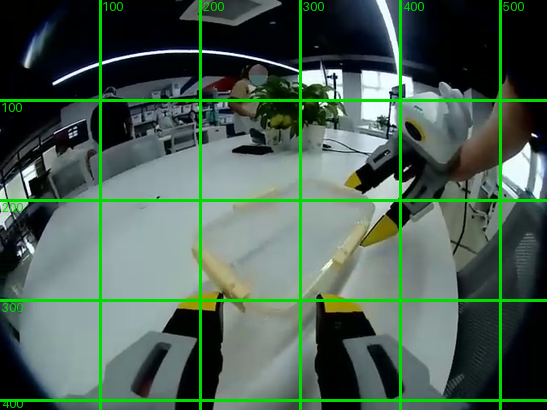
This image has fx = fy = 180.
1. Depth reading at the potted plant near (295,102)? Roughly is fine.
58 cm.
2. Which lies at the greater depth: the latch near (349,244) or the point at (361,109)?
The point at (361,109).
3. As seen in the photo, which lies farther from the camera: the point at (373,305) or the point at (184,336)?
The point at (373,305).
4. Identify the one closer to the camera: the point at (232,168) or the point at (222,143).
The point at (232,168).
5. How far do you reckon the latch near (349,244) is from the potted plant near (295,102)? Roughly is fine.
62 cm.
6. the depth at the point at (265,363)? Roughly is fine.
11 cm.
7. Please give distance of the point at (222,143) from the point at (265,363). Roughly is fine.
102 cm.
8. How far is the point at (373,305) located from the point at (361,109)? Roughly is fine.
588 cm.
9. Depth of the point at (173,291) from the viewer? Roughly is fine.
17 cm.
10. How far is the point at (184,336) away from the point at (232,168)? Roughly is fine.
51 cm.
